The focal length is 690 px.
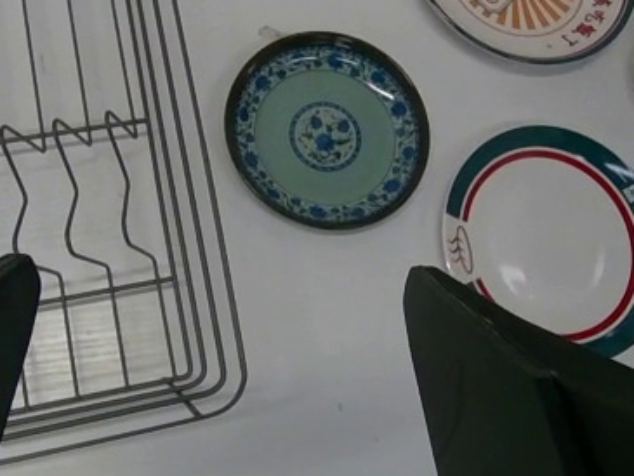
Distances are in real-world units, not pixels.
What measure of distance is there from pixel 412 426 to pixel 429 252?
121 mm

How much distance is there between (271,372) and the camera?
18.14 inches

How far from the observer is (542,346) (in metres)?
0.10

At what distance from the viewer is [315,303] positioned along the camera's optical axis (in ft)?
1.57

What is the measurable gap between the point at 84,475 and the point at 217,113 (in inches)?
10.16

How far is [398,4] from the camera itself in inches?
21.43

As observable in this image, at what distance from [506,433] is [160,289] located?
0.38 metres

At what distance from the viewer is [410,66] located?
1.755 feet

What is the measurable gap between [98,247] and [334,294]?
16.5cm

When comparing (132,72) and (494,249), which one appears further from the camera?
(494,249)

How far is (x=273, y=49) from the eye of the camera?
49.5 centimetres

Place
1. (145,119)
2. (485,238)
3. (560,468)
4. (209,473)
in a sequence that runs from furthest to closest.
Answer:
(485,238), (145,119), (209,473), (560,468)

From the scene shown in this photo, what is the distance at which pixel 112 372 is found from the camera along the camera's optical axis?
43.5 centimetres

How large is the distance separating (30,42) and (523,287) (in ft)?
1.30

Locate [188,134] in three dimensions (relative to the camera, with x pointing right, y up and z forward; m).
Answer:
(-0.092, 0.074, 0.480)

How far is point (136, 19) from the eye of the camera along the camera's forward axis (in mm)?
488

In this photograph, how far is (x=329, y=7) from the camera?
1.735ft

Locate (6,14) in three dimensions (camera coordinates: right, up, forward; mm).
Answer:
(-224, 161, 462)

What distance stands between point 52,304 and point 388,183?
0.25 m

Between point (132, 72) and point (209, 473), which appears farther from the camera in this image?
point (132, 72)

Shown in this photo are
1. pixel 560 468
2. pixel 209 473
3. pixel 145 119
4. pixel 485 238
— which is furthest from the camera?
pixel 485 238

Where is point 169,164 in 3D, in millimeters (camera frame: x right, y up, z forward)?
(-104, 52, 470)

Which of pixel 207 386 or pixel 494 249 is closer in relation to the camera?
pixel 207 386
